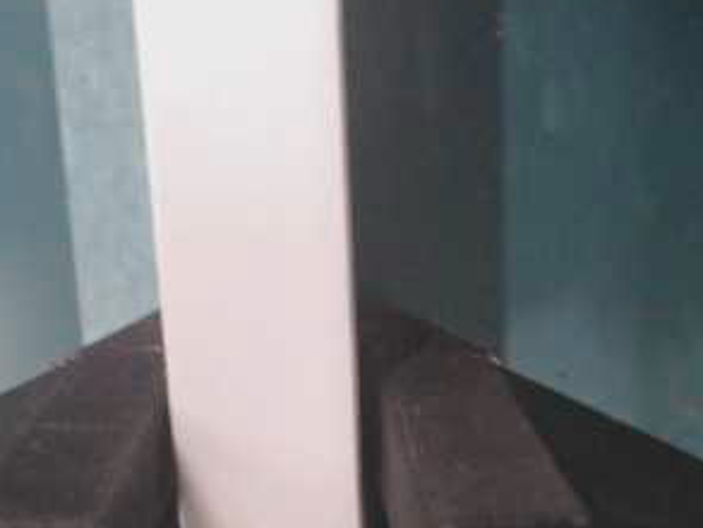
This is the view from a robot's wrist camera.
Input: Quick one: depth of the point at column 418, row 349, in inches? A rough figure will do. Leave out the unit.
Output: 5
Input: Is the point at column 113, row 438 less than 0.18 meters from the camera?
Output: Yes.
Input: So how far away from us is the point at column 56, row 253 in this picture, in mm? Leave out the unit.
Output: 165
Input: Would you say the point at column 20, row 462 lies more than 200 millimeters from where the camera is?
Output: No.
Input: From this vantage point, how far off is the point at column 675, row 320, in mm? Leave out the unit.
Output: 169
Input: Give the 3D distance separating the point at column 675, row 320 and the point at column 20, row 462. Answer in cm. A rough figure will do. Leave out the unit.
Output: 9
